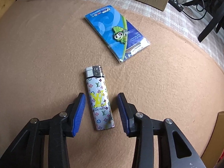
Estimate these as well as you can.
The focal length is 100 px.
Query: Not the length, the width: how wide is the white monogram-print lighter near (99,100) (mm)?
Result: Looks like 22 mm.
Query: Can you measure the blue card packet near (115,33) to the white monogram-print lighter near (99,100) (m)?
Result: Around 0.099 m.
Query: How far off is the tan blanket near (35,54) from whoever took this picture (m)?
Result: I'd say 0.157 m.
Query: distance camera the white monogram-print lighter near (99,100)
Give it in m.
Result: 0.117 m, roughly.
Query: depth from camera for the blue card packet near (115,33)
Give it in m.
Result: It's about 0.145 m away.
